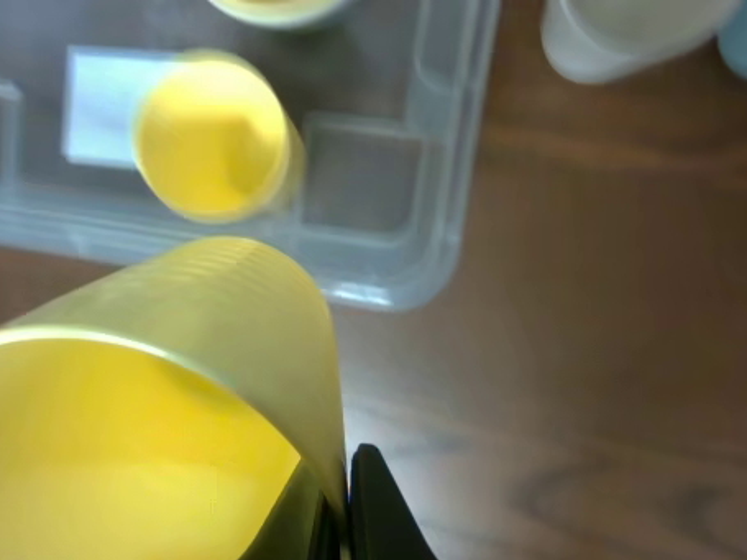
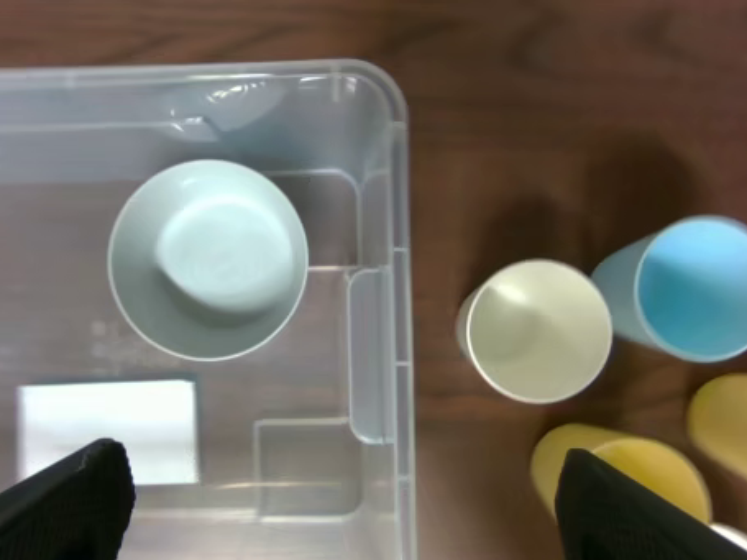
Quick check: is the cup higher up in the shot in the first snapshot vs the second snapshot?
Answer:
Yes
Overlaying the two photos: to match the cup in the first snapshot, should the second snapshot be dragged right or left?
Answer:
Left
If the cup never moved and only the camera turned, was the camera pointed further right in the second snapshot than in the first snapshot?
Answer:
No
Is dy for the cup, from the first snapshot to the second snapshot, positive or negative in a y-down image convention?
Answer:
Positive
